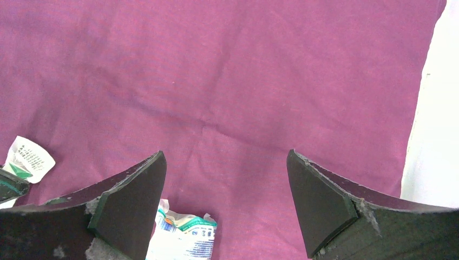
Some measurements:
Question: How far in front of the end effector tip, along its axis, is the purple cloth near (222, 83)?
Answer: Around 130mm forward.

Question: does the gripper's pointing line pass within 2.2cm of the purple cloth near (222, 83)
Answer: no

